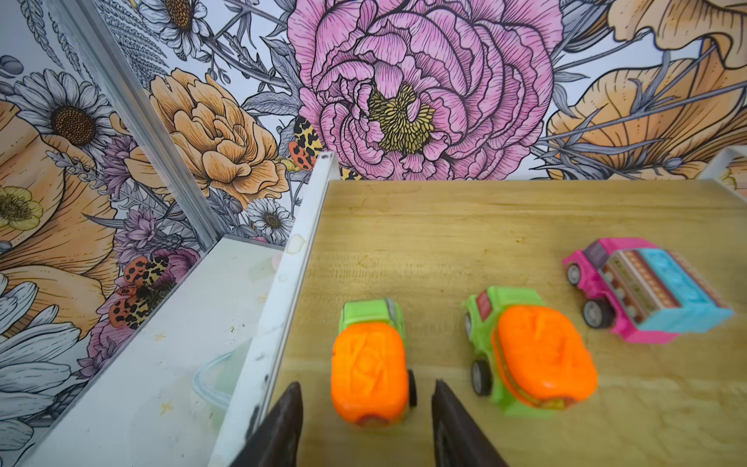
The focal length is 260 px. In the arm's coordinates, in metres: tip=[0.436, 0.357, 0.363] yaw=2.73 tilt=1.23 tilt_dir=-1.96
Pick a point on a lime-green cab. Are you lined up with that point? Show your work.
Lime-green cab: pixel (367, 313)
Going straight down, the gripper lands at: (363, 396)
Offset right in the image ≈ 0.002 m
Offset up in the image ≈ 0.025 m
Image right, in the arm's axes = (cos(yaw), sin(yaw)) = (cos(2.73), sin(2.73)) = (-0.916, 0.400)
Image up, in the arm's axes = (-sin(yaw), cos(yaw)) = (-0.400, -0.916)
Move = offset right · image right + offset up · image up = 0.002 · (-0.916, 0.400) + 0.025 · (-0.400, -0.916) = (-0.012, -0.022) m
New position = tip + move = (0.436, 0.357) + (-0.012, -0.022) = (0.424, 0.335) m
Length of the move = √((-0.012)² + (-0.022)²) = 0.025 m
Lined up (within 0.02 m)? 0.025 ≥ 0.02, so no
